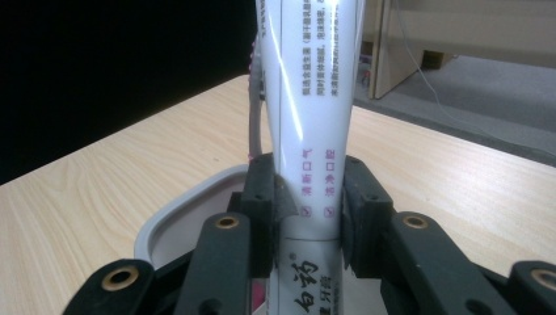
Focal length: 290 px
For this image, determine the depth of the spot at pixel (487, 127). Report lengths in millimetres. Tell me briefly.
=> Approximately 1343 millimetres.
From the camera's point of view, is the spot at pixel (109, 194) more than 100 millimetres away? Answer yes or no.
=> yes
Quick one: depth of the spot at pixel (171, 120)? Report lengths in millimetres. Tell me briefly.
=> Close to 442 millimetres.
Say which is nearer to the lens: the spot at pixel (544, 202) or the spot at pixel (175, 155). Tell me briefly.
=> Should be the spot at pixel (544, 202).
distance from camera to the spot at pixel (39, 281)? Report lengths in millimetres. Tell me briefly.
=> Its depth is about 243 millimetres.
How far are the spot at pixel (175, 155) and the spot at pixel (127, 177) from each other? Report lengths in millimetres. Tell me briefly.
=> Around 61 millimetres, point to point.
